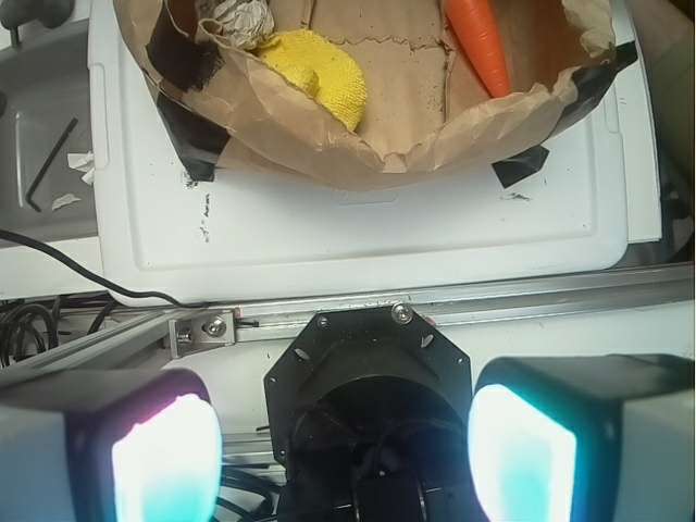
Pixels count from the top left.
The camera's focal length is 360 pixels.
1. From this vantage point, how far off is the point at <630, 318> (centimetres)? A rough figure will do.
27
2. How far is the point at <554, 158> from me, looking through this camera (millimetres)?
270
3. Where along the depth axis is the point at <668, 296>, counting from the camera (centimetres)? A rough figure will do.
27
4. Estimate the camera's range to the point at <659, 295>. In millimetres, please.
267
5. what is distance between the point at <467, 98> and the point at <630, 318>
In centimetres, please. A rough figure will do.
22
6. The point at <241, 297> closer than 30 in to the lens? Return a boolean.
true
